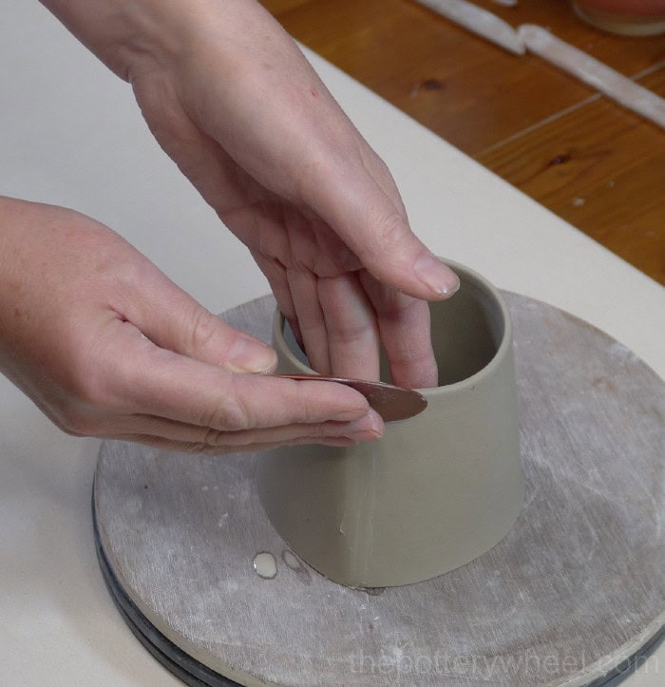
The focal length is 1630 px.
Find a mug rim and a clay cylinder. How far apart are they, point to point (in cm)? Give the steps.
Mug rim: pixel (425, 391), depth ≈ 55.4 cm
Clay cylinder: pixel (411, 463), depth ≈ 57.2 cm
Offset in the image plane ≈ 2.6 cm
Depth offset = 57.2 - 55.4 = 1.8 cm
Straight-line distance = √(offset in the image plane² + depth offset²) = √(2.6² + 1.8²) = 3.2 cm
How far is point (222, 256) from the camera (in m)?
0.762
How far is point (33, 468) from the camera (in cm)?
66.9
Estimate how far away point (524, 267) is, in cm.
74.8
